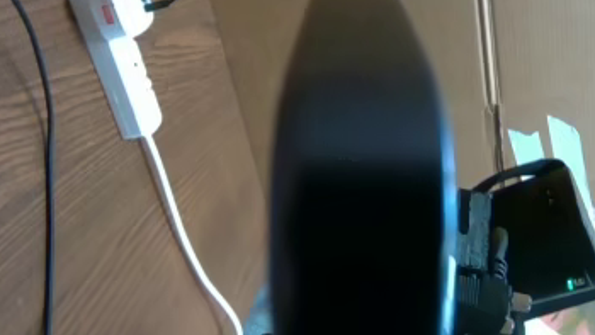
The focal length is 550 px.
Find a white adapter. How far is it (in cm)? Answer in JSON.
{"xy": [107, 0], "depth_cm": 50.2}
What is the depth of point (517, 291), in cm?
24.1
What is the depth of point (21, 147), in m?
0.43
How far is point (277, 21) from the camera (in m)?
0.90
